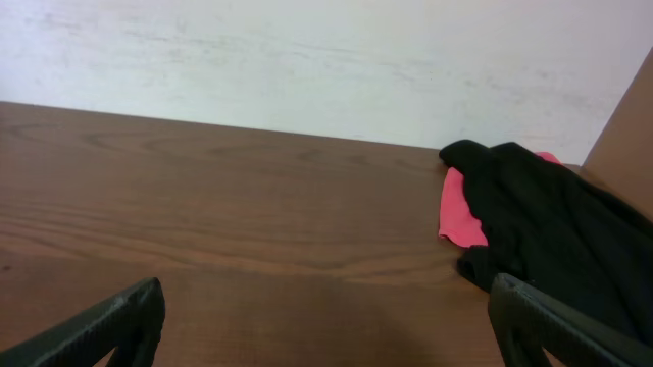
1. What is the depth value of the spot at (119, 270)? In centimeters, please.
29.4 cm.
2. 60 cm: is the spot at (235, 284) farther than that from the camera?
No.
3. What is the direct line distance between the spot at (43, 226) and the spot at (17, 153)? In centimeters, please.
18.6 cm.
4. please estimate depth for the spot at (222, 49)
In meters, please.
0.523 m.
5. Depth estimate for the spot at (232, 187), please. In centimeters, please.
42.9 cm.
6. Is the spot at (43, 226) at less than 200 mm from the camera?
No.
